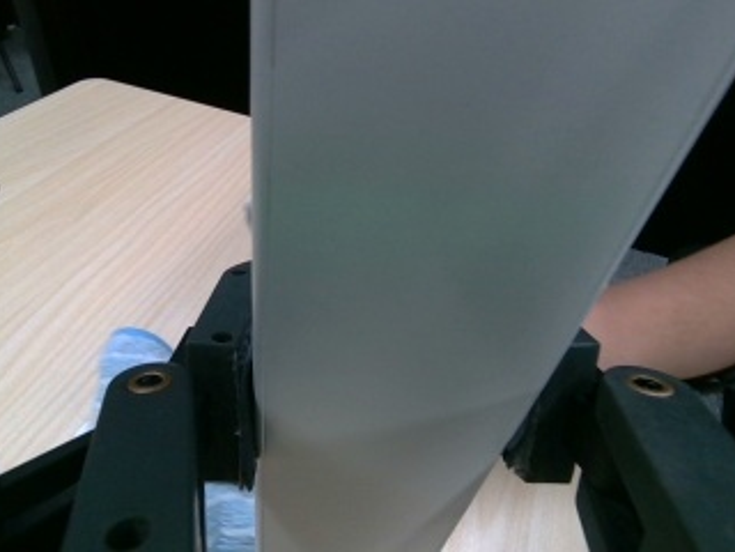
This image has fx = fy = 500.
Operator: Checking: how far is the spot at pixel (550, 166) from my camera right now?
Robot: 54 millimeters
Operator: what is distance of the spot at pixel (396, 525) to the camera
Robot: 102 millimeters
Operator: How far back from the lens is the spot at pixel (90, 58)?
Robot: 1384 millimeters
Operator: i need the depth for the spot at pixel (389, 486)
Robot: 91 millimeters
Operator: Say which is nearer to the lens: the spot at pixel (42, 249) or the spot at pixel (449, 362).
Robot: the spot at pixel (449, 362)
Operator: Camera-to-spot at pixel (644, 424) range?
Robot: 68 millimeters
